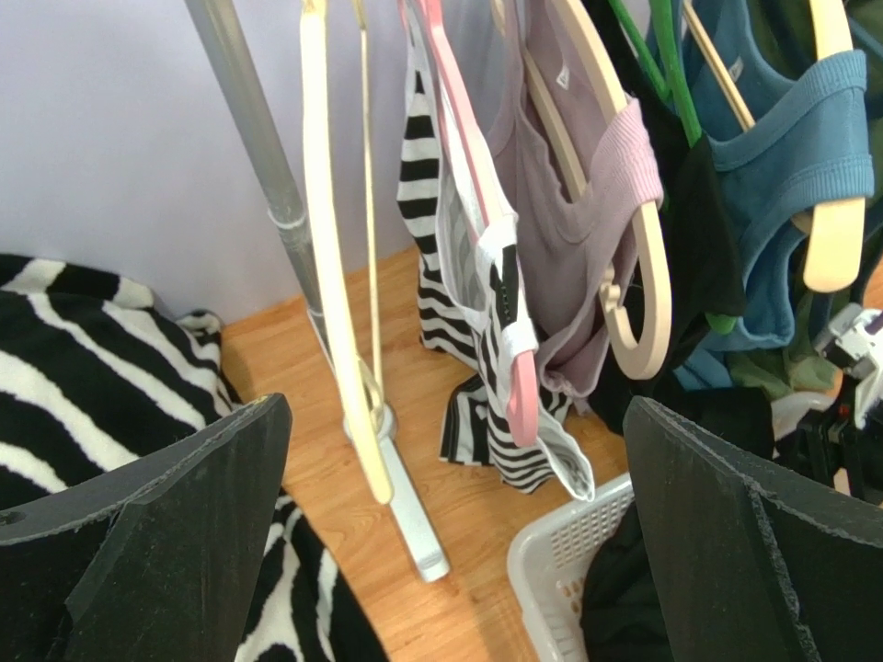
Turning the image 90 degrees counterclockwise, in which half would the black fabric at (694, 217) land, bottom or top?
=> top
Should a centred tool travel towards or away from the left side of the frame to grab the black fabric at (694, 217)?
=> away from
